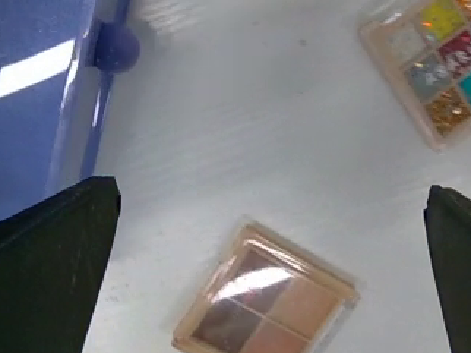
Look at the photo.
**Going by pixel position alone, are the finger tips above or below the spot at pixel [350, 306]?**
Above

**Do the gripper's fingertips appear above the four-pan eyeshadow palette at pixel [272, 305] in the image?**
Yes

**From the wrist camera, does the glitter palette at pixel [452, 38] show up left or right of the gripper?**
Right

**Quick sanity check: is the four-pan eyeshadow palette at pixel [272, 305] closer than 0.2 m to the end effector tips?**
Yes

